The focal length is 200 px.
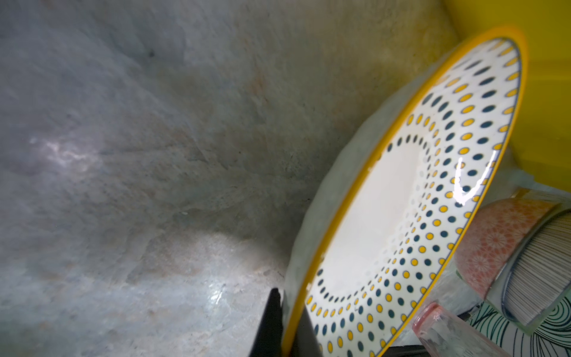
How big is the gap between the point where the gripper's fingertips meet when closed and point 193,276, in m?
0.05

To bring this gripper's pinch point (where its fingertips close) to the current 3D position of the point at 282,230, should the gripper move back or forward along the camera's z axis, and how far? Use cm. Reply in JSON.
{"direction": "forward", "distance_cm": 3.1}

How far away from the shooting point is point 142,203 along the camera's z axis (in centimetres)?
8.5

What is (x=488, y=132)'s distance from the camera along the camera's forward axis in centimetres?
13.5

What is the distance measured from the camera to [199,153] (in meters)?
0.09

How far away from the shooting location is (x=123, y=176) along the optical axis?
0.08 meters

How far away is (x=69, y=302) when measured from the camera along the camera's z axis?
0.286 feet

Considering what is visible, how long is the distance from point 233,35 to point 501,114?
0.16 m

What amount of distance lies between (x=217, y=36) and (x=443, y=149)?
16.9 centimetres

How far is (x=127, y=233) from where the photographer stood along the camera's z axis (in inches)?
3.41

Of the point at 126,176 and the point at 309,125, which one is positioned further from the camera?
the point at 309,125

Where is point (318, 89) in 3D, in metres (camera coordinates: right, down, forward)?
(0.018, -0.044, 0.100)

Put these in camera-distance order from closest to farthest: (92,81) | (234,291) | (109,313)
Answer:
1. (92,81)
2. (109,313)
3. (234,291)

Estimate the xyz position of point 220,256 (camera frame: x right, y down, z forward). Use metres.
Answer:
(-0.034, 0.038, 0.113)

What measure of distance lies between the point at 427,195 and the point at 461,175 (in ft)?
0.09

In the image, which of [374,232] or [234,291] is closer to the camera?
[234,291]

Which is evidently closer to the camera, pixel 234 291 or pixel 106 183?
pixel 106 183

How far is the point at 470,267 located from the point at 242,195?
0.825 feet

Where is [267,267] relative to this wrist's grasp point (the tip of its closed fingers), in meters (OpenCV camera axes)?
(-0.008, 0.000, 0.038)

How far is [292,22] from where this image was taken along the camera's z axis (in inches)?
3.26

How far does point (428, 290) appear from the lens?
0.573 ft

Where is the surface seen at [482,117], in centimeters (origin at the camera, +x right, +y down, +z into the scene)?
(13.0, -4.0, 12.9)

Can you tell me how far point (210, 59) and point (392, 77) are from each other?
3.96 inches

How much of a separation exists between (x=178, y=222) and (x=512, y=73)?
0.18 m

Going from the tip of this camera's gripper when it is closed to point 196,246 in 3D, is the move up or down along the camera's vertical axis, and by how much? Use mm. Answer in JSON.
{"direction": "up", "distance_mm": 21}

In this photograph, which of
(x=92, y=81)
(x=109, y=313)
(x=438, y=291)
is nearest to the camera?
(x=92, y=81)

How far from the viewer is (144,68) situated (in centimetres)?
6.9
